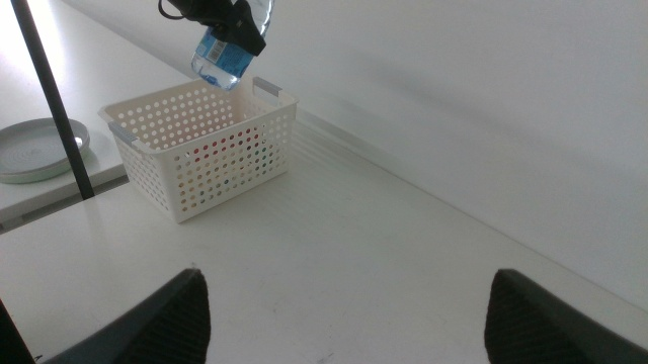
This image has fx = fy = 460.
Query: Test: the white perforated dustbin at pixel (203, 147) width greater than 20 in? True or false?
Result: False
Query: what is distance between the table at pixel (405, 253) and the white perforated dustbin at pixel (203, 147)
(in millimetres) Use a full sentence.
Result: A straight line from the table at pixel (405, 253) to the white perforated dustbin at pixel (203, 147) would be 334 mm long.
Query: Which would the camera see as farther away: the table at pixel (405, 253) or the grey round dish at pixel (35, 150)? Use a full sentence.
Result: Between the table at pixel (405, 253) and the grey round dish at pixel (35, 150), the greater distance from the camera belongs to the grey round dish.
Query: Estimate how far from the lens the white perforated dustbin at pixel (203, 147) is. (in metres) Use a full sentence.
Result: Looking through the camera, the white perforated dustbin at pixel (203, 147) is about 0.660 m away.
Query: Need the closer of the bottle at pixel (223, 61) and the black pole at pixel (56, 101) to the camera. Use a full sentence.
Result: Of the two, the bottle at pixel (223, 61) and the black pole at pixel (56, 101), the one nearest the camera is the bottle.
